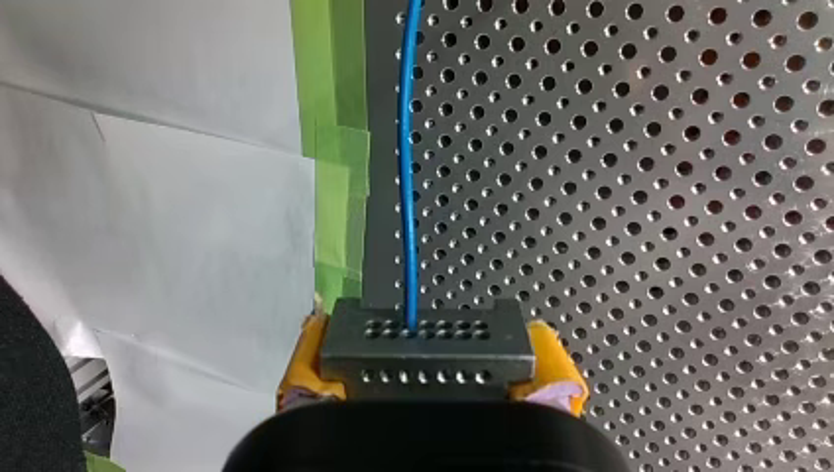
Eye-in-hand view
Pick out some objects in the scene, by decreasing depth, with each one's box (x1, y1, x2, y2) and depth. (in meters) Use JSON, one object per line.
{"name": "white paper sheet", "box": [0, 87, 315, 472], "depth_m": 0.512}
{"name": "white paper sheet", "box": [0, 0, 301, 153], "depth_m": 0.414}
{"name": "green tape", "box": [291, 0, 370, 311], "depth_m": 0.374}
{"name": "perforated metal sheet", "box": [364, 0, 834, 470], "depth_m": 0.343}

